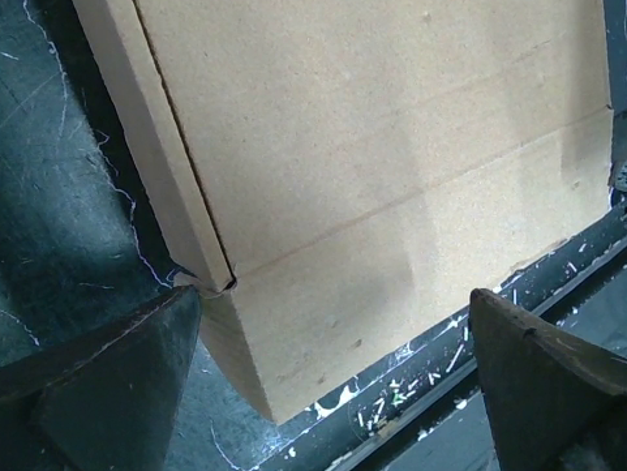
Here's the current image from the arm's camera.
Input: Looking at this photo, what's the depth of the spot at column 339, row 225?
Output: 15.0 cm
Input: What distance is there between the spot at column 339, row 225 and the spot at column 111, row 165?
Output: 7.7 cm
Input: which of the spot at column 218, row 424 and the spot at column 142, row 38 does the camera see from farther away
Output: The spot at column 218, row 424
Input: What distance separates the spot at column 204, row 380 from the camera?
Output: 19.3 cm
